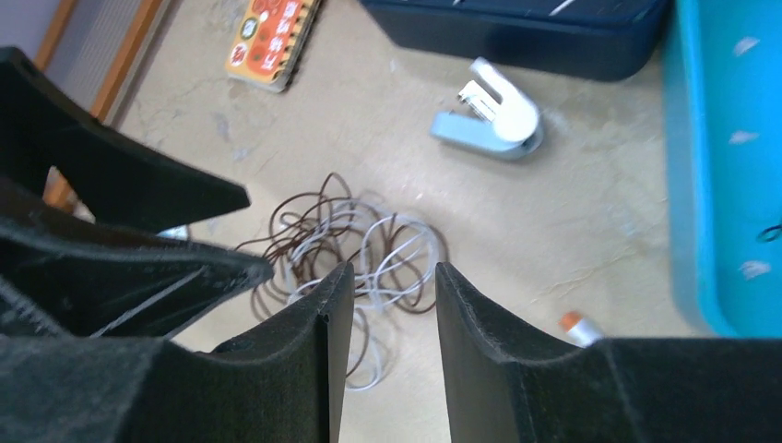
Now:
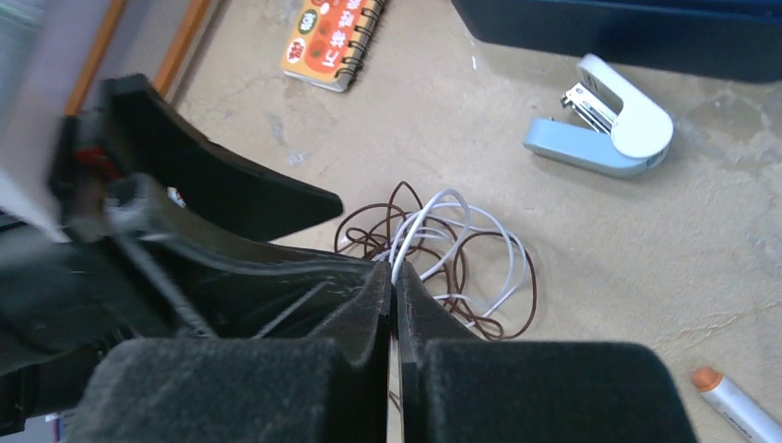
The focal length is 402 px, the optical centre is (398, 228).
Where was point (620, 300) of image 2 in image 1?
[508, 263]
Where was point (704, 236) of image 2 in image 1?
[570, 207]
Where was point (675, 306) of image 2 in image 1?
[549, 265]
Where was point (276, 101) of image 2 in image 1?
[221, 101]
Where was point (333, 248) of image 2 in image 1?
[267, 232]
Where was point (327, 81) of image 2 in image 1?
[267, 82]
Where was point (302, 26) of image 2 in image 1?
[244, 32]
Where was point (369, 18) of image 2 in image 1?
[303, 26]
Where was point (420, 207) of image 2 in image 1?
[347, 193]
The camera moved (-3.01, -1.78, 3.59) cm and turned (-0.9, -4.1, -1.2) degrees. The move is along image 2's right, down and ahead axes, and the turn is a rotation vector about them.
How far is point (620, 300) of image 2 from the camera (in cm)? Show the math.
Match in image 1: (508, 263)
Lens distortion: small
Without the rotation = (508, 263) rotated by (0.9, 4.1, 1.2) degrees = (539, 260)
Disparity in x = 539 - 620 = -81 px
Pixels from centre = 539 - 398 = 141 px
Depth = (focal length × move right - pixels from centre × move ahead) / disparity = (402 × (-3.01) - 141 × 3.59) / (-81) = (-1210.02 - 506.19) / (-81) = -1716.21 / (-81) = 21.2 cm
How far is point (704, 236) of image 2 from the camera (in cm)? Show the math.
Match in image 1: (570, 207)
Lens distortion: small
Without the rotation = (570, 207) rotated by (0.9, 4.1, 1.2) degrees = (606, 204)
Disparity in x = 606 - 704 = -98 px
Pixels from centre = 606 - 398 = 208 px
Depth = (focal length × move right - pixels from centre × move ahead) / disparity = (402 × (-3.01) - 208 × 3.59) / (-98) = (-1210.02 - 746.72) / (-98) = -1956.74 / (-98) = 20.0 cm
